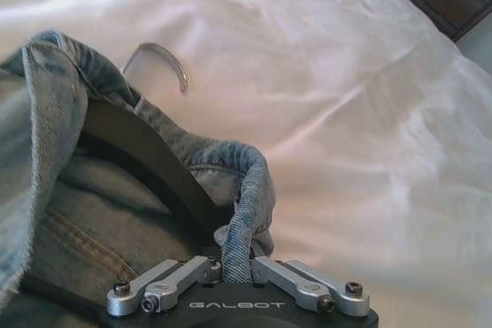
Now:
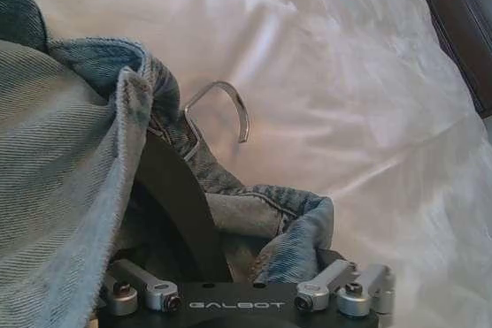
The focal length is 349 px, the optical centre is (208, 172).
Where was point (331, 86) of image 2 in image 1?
[271, 43]
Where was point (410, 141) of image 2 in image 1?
[368, 72]
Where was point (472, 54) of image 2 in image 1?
out of view
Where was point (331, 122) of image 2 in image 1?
[279, 73]
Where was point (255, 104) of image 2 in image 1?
[198, 75]
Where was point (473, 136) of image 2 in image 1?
[441, 53]
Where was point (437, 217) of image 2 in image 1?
[418, 131]
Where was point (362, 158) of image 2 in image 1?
[319, 96]
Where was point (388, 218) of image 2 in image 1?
[363, 141]
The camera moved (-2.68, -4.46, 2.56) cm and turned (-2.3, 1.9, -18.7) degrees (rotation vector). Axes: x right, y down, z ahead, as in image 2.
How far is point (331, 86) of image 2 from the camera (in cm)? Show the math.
In image 1: (271, 43)
Lens distortion: small
With the camera's turn undone = (271, 43) rotated by (2.3, -1.9, 18.7) degrees = (301, 54)
Parallax in y = 54 - 86 = -32 px
Pixels from centre = 54 - 172 = -118 px
Depth = (focal length × move down - pixels from centre × move ahead) / parallax = (349 × (-4.46) - (-118) × 2.56) / (-32) = (-1556.54 - (-302.08)) / (-32) = -1254.46 / (-32) = 39.2 cm
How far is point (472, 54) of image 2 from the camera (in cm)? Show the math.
In image 1: out of view, so can't triangulate
Estimated depth ≈ 212.7 cm
